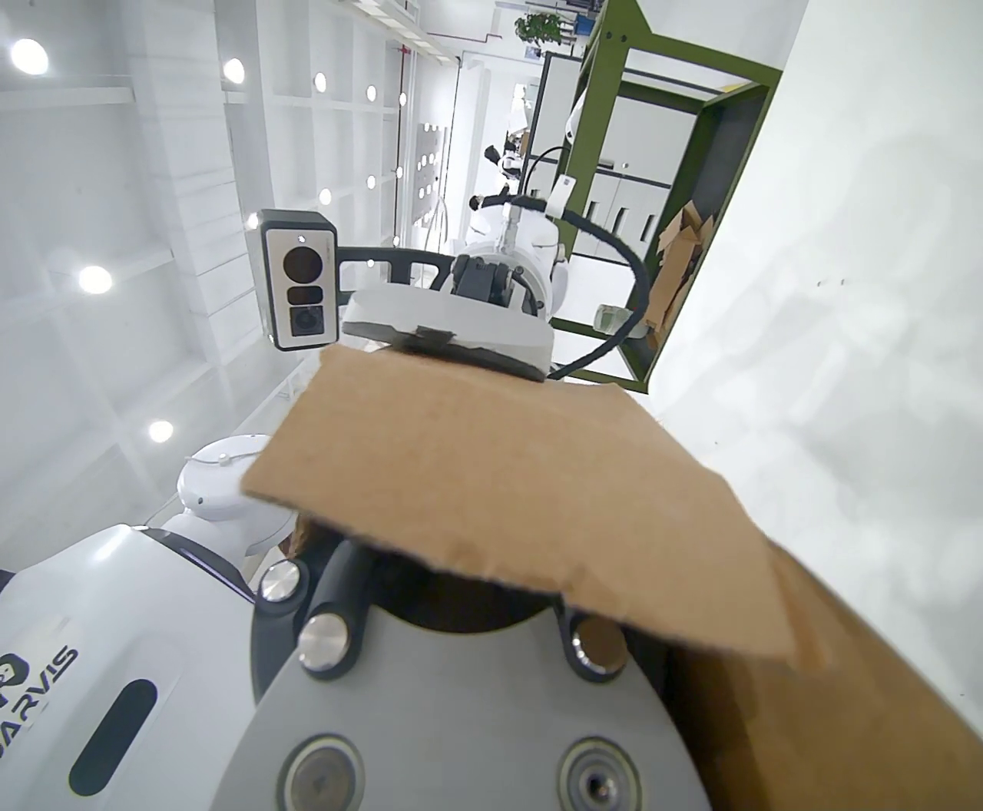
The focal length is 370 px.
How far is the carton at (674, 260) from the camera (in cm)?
86.4
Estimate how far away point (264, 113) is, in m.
3.721
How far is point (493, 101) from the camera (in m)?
5.330
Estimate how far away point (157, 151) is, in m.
3.123
